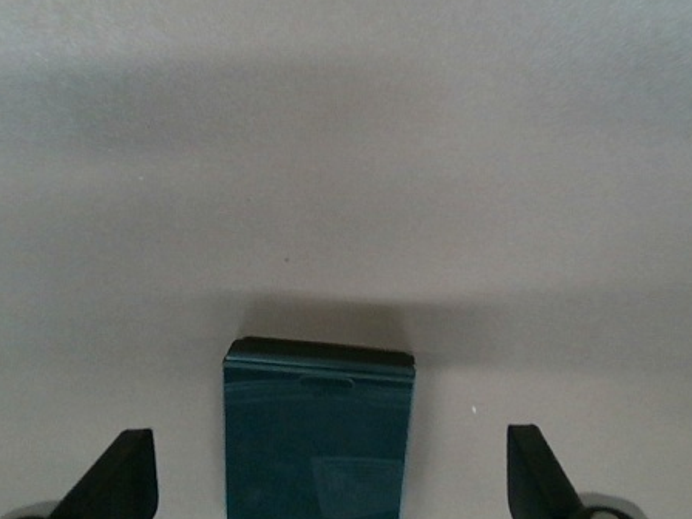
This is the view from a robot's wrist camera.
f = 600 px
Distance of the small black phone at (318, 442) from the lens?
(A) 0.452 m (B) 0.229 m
B
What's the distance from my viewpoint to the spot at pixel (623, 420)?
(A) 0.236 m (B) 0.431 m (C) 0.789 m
A
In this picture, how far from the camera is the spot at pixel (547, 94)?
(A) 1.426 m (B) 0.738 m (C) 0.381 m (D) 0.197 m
D
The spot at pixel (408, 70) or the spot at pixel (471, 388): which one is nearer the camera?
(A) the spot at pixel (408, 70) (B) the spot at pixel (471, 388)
A
